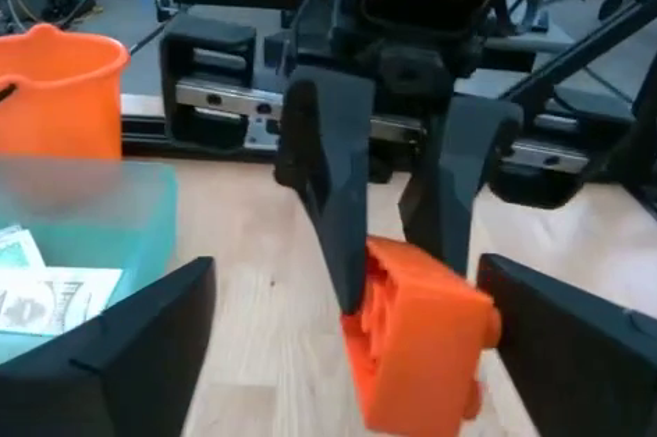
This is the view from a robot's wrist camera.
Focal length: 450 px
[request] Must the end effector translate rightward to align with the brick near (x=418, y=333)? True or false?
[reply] true
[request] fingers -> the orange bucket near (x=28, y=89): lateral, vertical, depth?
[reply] left: 0.227 m / up: 0.010 m / forward: 0.262 m
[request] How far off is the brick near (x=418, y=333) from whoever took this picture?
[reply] 0.087 m
